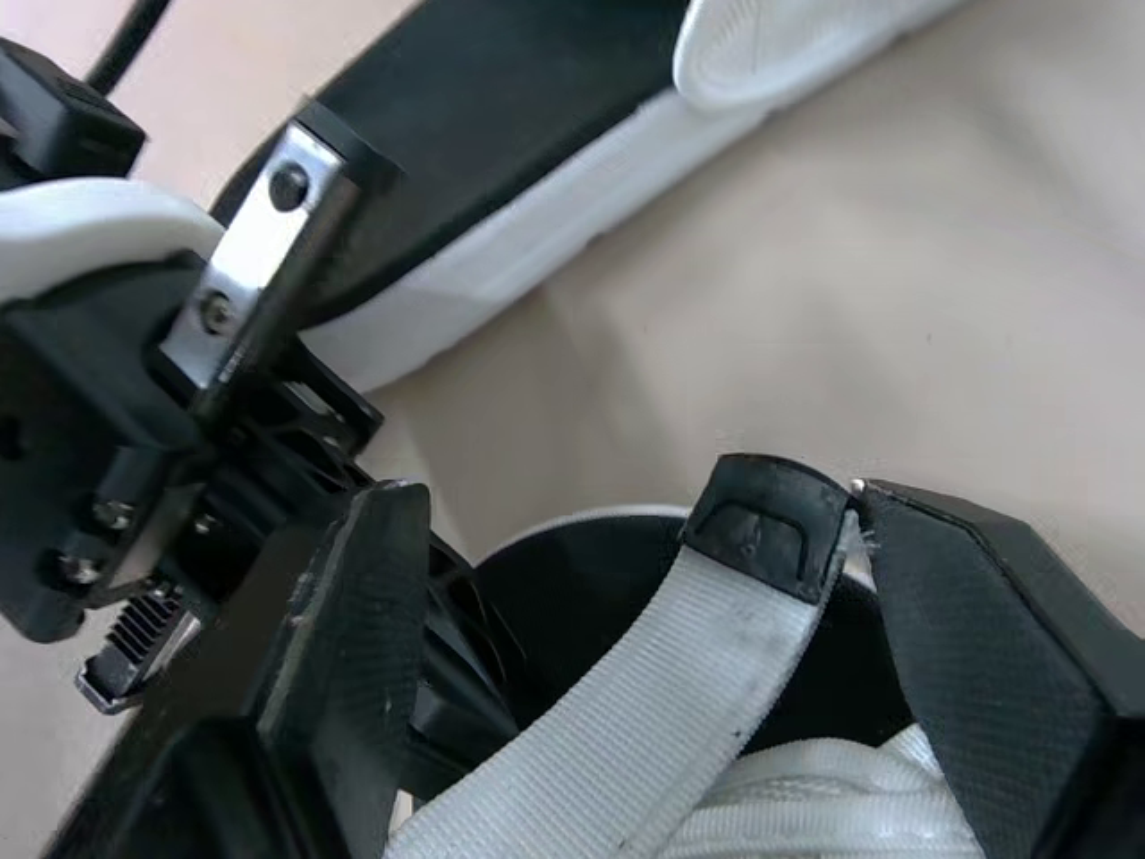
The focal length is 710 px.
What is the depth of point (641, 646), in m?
0.101
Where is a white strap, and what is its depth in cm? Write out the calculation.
Pixel: (605, 773)
Endpoints: (568, 694), (686, 813)
Size in the image = √((686 − 568)² + (813 − 694)²) = 168 px
Actual size ≈ 2.1 cm
Distance = focal length × actual size ÷ size in the image = 710 × 2.1 ÷ 168 = 8.9 cm
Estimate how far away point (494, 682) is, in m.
0.106
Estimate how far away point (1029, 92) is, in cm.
13.7
